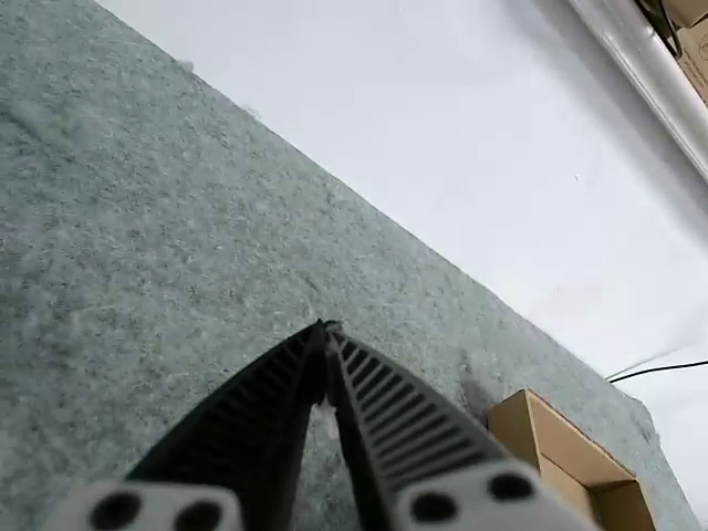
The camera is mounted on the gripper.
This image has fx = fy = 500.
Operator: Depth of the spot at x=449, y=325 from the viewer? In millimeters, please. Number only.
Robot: 451
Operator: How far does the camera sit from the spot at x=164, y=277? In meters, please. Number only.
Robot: 0.259
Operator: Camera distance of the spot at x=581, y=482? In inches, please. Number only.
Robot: 16.9
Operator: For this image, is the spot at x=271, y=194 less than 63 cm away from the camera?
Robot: Yes.
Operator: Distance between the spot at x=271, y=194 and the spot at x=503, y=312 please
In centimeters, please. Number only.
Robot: 31.8
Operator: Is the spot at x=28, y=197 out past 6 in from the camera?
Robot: Yes.
